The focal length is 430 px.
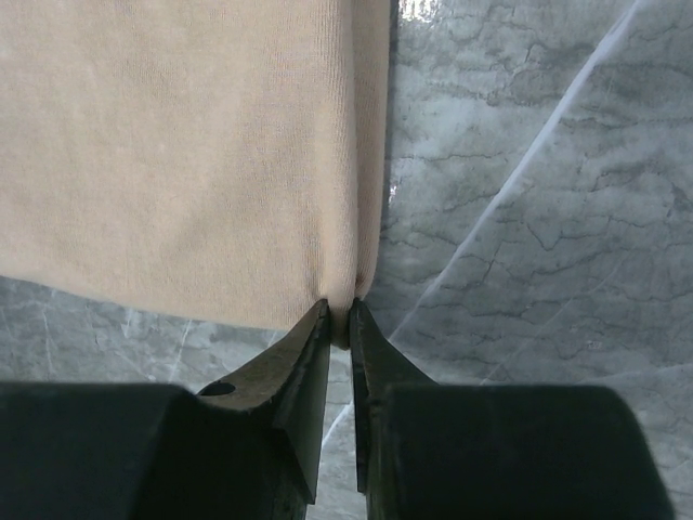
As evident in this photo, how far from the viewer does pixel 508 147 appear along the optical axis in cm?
11.3

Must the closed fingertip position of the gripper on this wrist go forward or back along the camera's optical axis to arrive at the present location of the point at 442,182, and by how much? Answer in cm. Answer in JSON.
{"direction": "back", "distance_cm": 2.7}

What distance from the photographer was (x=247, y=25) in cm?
11.3

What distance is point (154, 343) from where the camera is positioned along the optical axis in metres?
0.198

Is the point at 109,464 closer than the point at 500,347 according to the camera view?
Yes

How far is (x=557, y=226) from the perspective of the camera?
4.61 inches

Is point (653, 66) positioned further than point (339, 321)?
No

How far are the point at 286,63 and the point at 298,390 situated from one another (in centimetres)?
8.3

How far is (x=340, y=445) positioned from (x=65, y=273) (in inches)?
5.39

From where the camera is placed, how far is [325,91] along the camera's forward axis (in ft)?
0.368

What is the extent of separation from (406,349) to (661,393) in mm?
78

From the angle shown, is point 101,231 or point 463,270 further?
point 101,231

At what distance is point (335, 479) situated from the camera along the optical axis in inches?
7.66

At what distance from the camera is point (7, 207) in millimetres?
169

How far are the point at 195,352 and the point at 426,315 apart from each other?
0.109 m

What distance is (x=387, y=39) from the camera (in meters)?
0.109

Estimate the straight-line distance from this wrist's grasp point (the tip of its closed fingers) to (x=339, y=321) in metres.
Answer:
0.008

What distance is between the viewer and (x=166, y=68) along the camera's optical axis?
126 mm

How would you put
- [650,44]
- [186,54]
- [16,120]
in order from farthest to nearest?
[16,120] → [186,54] → [650,44]

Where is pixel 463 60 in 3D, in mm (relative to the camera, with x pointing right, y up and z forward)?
(28, 50, 108)

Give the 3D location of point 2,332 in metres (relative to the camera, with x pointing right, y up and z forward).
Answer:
(-0.201, -0.042, 0.241)

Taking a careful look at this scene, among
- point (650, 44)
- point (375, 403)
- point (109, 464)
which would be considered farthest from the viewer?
point (650, 44)

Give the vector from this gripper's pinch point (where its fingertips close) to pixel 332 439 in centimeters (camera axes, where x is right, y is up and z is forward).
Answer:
(-0.4, -6.0, 3.4)

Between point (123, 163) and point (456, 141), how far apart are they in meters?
0.110

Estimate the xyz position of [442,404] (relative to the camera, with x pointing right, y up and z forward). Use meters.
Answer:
(0.007, -0.011, 0.033)

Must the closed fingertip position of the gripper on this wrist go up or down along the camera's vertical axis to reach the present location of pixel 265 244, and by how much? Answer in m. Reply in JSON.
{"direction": "up", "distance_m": 0.023}

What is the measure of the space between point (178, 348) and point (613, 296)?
0.568 ft
